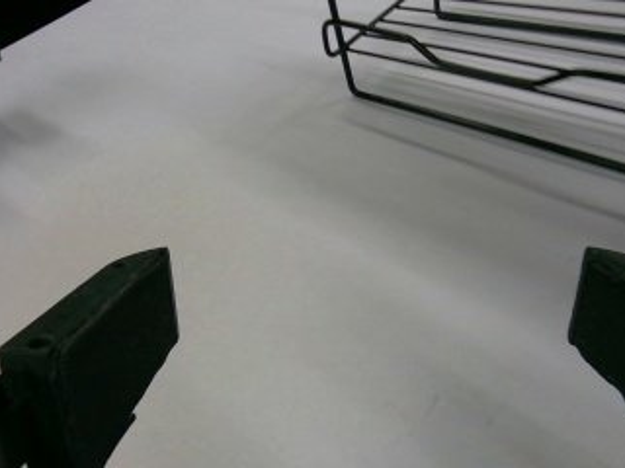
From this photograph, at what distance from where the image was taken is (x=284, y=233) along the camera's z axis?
216 mm

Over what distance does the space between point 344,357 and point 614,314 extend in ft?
0.343

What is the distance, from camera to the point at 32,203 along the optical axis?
0.292m

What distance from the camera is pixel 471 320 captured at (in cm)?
16.2

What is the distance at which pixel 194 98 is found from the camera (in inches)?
12.88

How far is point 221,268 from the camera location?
212 millimetres

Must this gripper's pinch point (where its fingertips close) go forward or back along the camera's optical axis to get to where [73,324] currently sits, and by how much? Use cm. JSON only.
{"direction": "back", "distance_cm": 4.6}

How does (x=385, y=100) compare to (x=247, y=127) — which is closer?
(x=385, y=100)

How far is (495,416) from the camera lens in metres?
0.139

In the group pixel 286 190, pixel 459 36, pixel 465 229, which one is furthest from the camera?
pixel 459 36

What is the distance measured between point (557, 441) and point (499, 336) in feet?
0.126

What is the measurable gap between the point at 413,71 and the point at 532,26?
83 millimetres

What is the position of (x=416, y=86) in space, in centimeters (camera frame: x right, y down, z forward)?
(6.7, -9.4, 26.6)

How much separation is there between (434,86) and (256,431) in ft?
0.716

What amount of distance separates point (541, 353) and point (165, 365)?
0.150 m

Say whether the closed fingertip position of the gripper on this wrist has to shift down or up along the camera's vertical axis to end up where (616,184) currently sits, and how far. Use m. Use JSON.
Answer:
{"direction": "up", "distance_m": 0.029}

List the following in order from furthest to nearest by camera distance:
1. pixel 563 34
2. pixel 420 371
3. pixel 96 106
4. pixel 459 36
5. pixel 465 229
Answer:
pixel 96 106 → pixel 459 36 → pixel 563 34 → pixel 465 229 → pixel 420 371

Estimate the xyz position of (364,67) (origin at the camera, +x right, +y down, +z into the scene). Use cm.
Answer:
(3.7, -11.7, 29.6)

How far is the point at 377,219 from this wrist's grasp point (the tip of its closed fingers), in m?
0.097

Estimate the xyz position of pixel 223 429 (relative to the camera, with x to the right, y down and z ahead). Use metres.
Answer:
(-0.033, 0.074, 0.161)

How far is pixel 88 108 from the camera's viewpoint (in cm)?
36.2

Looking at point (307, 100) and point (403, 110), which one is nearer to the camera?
point (403, 110)

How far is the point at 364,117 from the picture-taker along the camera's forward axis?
0.849ft

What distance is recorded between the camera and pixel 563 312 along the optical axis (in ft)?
0.506

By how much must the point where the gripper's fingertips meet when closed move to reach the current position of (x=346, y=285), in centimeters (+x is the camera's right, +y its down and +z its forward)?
(0.1, 1.6, 7.5)

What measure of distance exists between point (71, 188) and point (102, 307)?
0.847 ft

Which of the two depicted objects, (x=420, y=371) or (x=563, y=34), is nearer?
(x=420, y=371)
